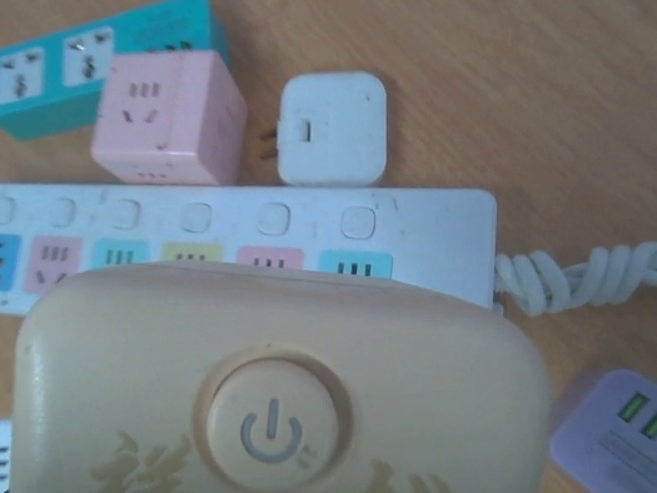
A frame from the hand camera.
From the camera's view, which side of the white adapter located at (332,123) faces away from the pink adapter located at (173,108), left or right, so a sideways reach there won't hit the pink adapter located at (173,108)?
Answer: Right
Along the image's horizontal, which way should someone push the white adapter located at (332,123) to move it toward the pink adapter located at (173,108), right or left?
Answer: Left
